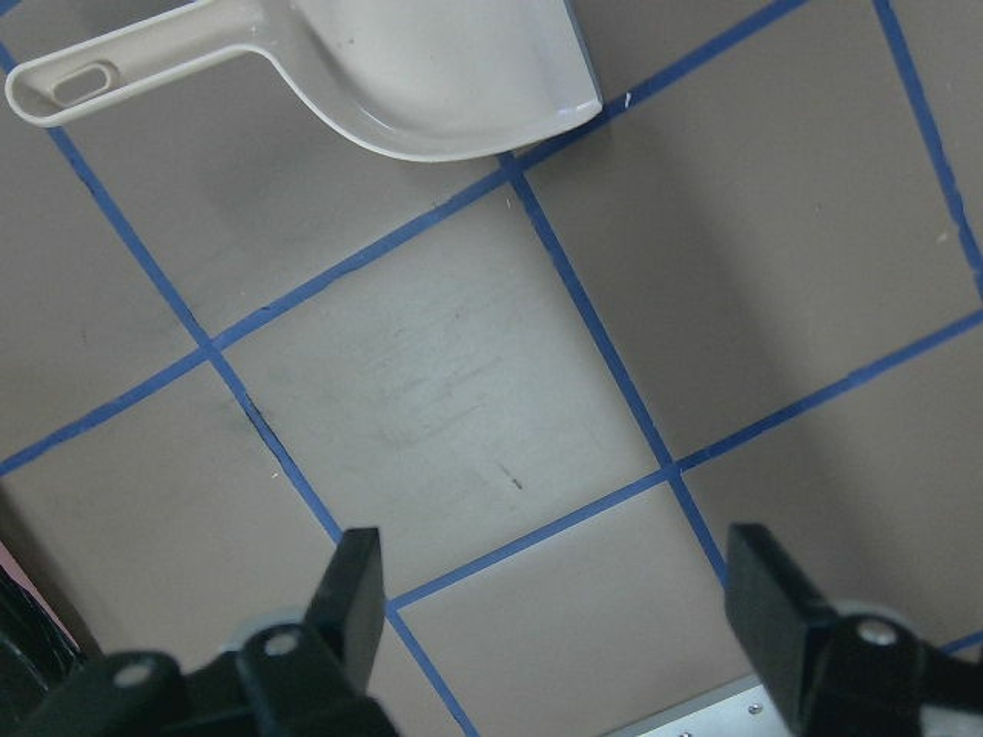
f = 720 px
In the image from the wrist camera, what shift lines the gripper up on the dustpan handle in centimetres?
left: 25.3; up: 13.7

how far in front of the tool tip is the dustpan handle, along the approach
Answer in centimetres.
24.5

